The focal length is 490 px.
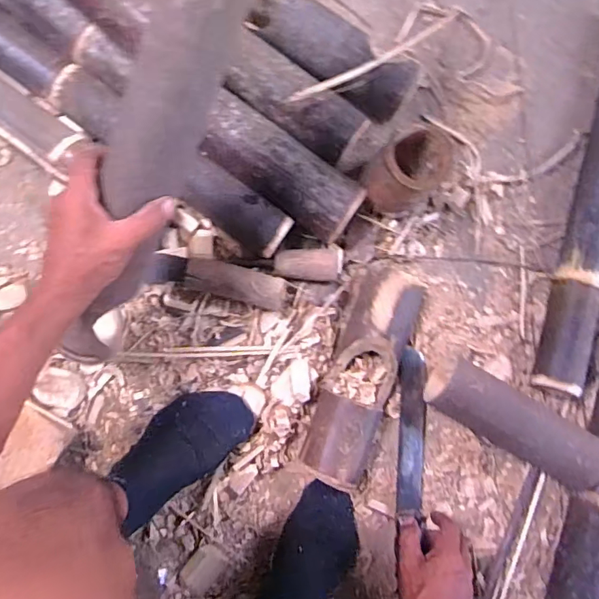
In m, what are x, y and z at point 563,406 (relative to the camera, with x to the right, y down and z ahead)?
(0.365, 0.148, 0.698)

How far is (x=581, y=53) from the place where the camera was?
2.505 feet

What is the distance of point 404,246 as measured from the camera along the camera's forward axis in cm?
67.9

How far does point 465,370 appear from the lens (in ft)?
2.035

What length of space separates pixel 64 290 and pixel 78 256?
0.105 ft

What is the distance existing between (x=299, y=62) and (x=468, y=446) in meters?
0.558

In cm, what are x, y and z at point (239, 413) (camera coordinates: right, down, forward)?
(-7.5, 14.1, 60.8)

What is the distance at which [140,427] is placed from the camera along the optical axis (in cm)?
62.8

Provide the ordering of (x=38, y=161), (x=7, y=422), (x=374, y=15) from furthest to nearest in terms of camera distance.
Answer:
(x=374, y=15) > (x=38, y=161) > (x=7, y=422)

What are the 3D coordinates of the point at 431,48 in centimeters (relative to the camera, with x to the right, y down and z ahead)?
(19.2, -36.7, 72.2)

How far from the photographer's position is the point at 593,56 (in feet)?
2.489

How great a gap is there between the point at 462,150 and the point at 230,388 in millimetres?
474

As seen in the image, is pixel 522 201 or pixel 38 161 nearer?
pixel 38 161

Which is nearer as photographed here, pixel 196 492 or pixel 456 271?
pixel 196 492

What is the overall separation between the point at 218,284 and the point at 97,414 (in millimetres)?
226

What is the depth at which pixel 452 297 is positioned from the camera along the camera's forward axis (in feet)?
2.288

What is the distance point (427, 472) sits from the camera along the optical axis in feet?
2.181

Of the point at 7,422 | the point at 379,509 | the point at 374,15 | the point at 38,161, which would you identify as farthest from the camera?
the point at 374,15

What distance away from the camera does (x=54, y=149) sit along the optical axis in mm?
579

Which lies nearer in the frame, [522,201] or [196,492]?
[196,492]

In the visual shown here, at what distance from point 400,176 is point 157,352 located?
0.374 m

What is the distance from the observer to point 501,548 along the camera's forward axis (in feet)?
2.160

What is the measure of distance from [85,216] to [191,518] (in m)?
0.396
